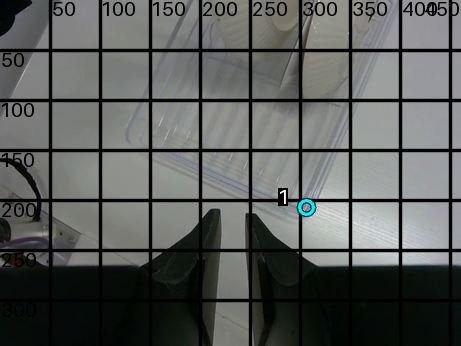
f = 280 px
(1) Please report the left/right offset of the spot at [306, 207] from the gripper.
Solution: 12 cm right
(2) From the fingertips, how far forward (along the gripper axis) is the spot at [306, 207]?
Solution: approx. 19 cm
